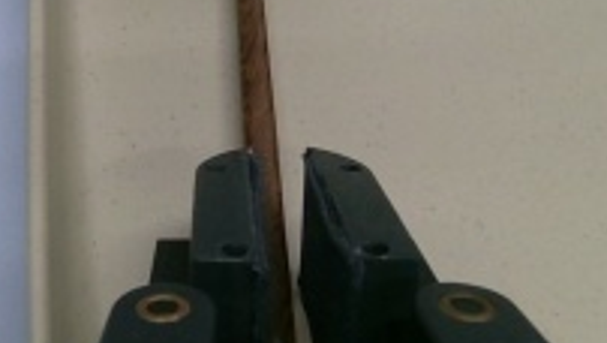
(1) Please report the distance between the lens and the point at (359, 70). In centimeters, please.
Solution: 13.8
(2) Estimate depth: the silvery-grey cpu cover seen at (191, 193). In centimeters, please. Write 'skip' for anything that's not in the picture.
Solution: skip
(3) The point at (458, 260) to the point at (292, 197), how far, in centimeters?
Solution: 3.6
(4) At which pixel can you see the beige plastic tray, and how far away, in centimeters? Write 'skip' for anything that's not in the picture.
Solution: (548, 34), 15.7cm
